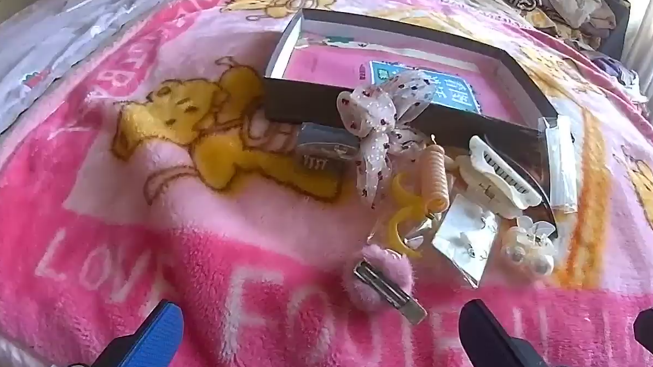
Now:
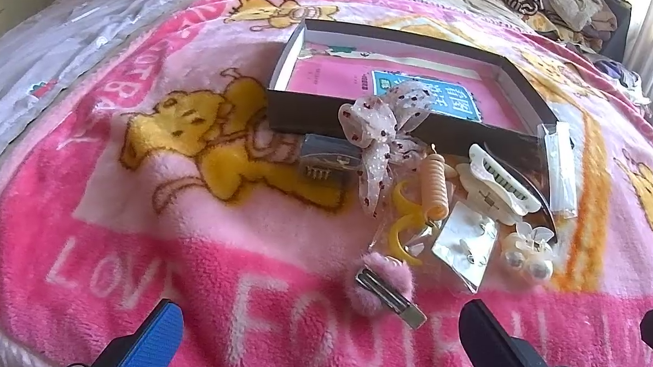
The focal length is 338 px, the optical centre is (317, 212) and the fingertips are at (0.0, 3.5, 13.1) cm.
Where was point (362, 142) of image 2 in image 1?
[361, 131]
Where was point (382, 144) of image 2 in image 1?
[381, 133]
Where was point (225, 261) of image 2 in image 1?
[219, 252]
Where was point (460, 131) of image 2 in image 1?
[460, 122]
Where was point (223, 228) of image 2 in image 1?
[217, 219]
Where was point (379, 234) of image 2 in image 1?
[377, 226]
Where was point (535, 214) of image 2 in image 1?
[536, 208]
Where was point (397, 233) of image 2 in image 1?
[396, 225]
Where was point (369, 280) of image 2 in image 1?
[367, 274]
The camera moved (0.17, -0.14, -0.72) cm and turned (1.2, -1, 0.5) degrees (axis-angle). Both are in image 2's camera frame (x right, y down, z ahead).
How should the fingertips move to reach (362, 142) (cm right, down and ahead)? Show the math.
In image 1: (361, 131)
Lens distortion: small
Without the rotation = (361, 131) rotated by (-1.2, 1, -0.5) degrees = (366, 138)
Shift in x = 366 - 362 = 4 px, too small to triangulate
Depth ≈ 20.6 cm
Right of the camera = (x - centre x) * depth / focal length = (362 - 317) * 20.6 / 338 = 2.7 cm
Down from the camera = (y - centre y) * depth / focal length = (142 - 212) * 20.6 / 338 = -4.3 cm
Offset = (right, down, depth) - fingertips = (2.7, -4.3, 20.6) - (0.0, 3.5, 13.1) = (2.7, -7.8, 7.5) cm
If I closed now, would that point be between the fingertips? no
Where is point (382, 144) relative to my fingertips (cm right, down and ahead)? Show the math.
In image 1: (381, 133)
Lens distortion: small
Without the rotation = (381, 133) rotated by (-1.2, 1, -0.5) degrees = (386, 140)
Shift in x = 386 - 382 = 4 px, too small to triangulate
Depth ≈ 22.9 cm
Right of the camera ≈ 4.5 cm
Down from the camera ≈ -4.8 cm
Offset = (right, down, depth) - fingertips = (4.5, -4.8, 22.9) - (0.0, 3.5, 13.1) = (4.5, -8.3, 9.8) cm
If I closed now, would that point be between the fingertips? no
